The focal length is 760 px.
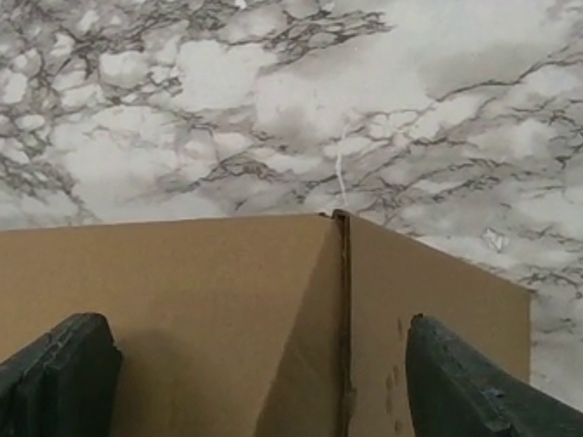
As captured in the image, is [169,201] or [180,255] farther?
[169,201]

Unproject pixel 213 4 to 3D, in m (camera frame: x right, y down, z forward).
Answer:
(-0.044, -0.118, 0.421)

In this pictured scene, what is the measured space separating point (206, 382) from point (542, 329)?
20.4 cm

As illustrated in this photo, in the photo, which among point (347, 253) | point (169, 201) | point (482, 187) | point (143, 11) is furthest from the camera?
point (143, 11)

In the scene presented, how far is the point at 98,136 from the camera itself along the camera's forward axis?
0.443 metres

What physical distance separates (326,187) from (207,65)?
0.105 m

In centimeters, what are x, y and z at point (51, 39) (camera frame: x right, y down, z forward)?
(-15.3, -11.4, 48.0)

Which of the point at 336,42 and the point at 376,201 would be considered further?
the point at 336,42

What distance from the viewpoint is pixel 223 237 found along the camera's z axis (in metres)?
0.159

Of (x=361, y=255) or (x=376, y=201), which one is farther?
(x=376, y=201)

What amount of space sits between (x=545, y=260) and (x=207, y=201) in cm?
17.3

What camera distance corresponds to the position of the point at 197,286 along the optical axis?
0.153 metres

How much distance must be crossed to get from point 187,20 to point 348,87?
0.115m

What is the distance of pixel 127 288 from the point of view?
162mm

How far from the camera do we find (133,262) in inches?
6.51

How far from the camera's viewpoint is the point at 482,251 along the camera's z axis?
32.2cm

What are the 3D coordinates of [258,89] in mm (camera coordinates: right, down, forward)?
(-17, -67, 395)

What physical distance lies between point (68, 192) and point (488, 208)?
247 millimetres

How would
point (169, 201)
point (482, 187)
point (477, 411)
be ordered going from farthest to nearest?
point (169, 201) → point (482, 187) → point (477, 411)

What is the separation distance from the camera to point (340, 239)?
152 mm

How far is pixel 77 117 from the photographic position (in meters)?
0.454

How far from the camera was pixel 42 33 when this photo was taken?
48.5 cm

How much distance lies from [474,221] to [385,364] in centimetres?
17.7
